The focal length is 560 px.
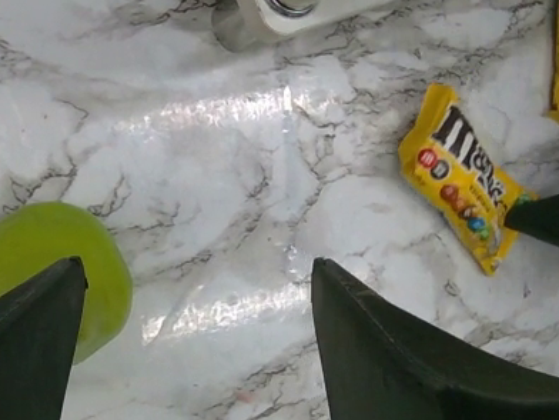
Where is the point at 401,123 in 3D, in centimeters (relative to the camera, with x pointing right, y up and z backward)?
(7.4, 5.3, -35.2)

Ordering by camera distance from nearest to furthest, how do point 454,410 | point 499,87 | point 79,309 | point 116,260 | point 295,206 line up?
point 454,410, point 79,309, point 116,260, point 295,206, point 499,87

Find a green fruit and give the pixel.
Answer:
(23, 266)

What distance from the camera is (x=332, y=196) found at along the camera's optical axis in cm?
33.0

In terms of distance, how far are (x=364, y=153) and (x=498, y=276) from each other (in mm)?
136

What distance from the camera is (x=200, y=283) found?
0.960 ft

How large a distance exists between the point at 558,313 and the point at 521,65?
179mm

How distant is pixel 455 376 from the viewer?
0.076m

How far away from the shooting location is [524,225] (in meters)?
0.366

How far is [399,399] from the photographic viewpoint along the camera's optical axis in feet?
0.267

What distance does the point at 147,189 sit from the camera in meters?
0.278

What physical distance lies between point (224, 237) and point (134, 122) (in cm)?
7.7

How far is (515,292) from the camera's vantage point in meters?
0.402

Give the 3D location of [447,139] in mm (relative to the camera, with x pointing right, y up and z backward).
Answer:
(98, 42, -341)

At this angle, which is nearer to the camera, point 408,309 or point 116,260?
point 116,260

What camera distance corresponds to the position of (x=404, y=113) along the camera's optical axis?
0.353 meters

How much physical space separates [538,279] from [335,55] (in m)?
0.220

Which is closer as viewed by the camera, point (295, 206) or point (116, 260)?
point (116, 260)
